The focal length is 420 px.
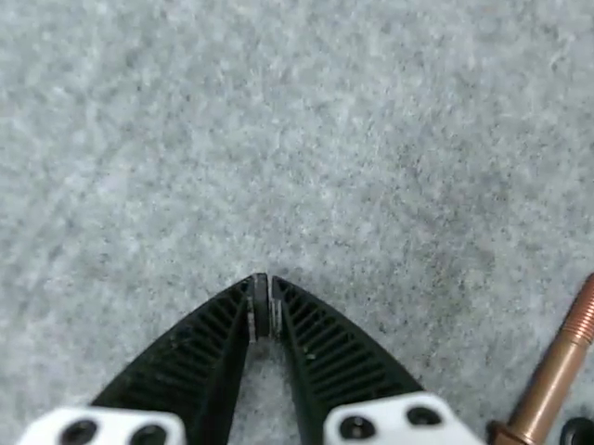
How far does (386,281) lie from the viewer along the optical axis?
14.0cm

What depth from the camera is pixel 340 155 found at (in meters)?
0.14

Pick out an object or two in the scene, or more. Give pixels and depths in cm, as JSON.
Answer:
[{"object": "bolt", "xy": [557, 366], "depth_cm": 14.2}]

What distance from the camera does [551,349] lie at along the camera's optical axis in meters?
0.15

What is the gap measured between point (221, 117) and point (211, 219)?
0.110ft

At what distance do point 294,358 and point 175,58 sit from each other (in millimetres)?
100

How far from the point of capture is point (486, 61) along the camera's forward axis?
0.15 metres

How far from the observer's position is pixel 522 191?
0.15 m

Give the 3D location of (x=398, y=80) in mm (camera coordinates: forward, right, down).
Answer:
(146, 39, -48)

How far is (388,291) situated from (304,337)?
0.05 metres

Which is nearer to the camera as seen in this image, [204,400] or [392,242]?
[204,400]

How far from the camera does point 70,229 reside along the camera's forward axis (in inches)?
5.05

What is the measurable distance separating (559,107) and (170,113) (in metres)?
0.14

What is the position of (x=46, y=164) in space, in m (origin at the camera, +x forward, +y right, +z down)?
(0.129, -0.073, -0.016)

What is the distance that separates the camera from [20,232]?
12.6cm

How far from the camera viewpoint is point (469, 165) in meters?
0.15

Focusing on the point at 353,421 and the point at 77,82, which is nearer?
the point at 353,421

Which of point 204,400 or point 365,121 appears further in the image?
point 365,121
